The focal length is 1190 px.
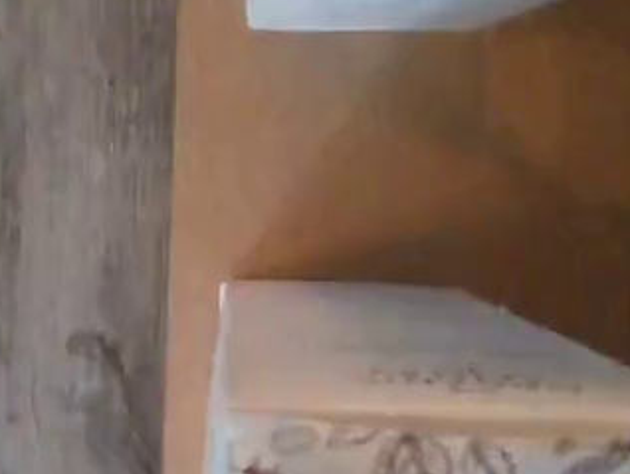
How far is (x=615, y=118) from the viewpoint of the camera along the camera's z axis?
1.085 feet

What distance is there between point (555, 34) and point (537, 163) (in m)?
0.035

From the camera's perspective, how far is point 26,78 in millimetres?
385

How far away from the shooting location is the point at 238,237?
12.79 inches

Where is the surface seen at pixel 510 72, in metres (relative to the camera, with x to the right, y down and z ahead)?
(0.053, -0.045, 0.327)

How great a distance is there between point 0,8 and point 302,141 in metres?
0.125

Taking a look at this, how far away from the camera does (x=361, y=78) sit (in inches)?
12.77

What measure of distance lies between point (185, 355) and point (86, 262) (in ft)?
0.264

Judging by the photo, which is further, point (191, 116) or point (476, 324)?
point (191, 116)

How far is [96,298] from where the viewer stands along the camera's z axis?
39.3cm

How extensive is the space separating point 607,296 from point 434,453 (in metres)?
0.204

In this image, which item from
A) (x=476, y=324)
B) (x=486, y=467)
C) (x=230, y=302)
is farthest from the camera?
(x=230, y=302)

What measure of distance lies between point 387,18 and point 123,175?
0.134 metres

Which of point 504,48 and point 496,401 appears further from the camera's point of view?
point 504,48

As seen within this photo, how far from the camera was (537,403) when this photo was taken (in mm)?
150

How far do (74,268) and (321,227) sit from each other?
10.5 centimetres

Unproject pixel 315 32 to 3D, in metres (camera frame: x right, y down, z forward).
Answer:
(0.000, -0.055, 0.322)

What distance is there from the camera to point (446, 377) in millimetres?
166

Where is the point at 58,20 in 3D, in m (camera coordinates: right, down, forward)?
(-0.084, -0.071, 0.384)

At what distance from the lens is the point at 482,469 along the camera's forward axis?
0.140 m

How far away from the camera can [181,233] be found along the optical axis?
32.4 cm

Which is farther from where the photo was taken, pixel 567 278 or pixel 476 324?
pixel 567 278

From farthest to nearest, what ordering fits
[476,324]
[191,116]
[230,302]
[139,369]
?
[139,369] > [191,116] > [230,302] > [476,324]
